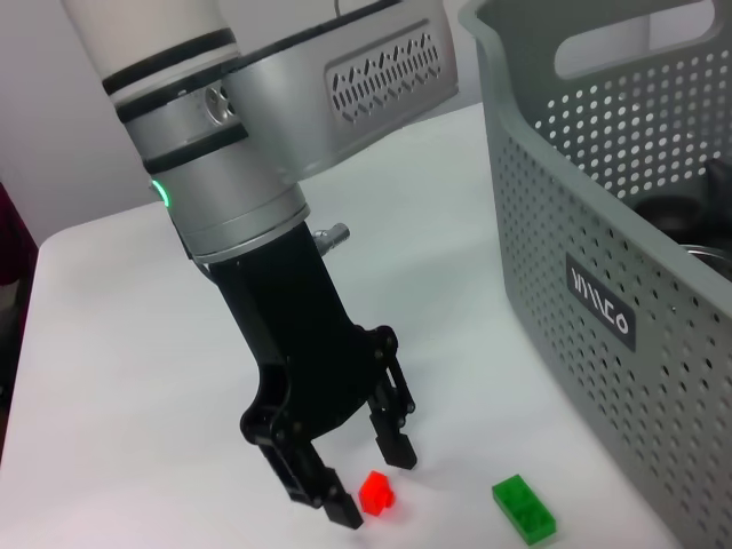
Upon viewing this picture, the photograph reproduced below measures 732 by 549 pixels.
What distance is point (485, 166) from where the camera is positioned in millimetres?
627

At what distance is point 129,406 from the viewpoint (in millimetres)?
459

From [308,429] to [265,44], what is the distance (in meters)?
0.507

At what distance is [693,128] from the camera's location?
0.472 metres

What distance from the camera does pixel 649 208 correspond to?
1.598 ft

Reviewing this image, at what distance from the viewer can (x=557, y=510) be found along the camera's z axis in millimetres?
340

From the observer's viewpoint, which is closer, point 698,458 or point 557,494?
point 698,458

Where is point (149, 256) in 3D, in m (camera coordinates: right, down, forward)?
(-0.196, -0.018, 0.610)

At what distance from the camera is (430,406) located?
40.9 cm

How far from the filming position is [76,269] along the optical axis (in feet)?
2.025

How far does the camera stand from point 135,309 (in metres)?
0.549

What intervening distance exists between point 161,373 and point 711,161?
40.2 centimetres

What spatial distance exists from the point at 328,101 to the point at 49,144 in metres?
0.563

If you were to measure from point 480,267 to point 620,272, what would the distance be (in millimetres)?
228

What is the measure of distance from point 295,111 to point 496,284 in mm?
274

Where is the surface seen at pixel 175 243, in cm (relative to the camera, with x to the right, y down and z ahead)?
(-17.7, -3.1, 62.3)

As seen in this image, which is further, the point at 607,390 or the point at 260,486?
the point at 260,486

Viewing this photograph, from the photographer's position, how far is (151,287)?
57.0cm

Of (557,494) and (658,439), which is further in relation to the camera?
(557,494)

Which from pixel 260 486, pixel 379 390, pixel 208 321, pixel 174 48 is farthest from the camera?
pixel 208 321

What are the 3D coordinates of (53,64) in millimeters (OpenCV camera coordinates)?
(-306, -204, 670)

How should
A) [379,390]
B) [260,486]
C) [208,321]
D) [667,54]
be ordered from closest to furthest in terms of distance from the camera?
[379,390] → [260,486] → [667,54] → [208,321]

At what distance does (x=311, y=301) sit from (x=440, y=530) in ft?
0.453
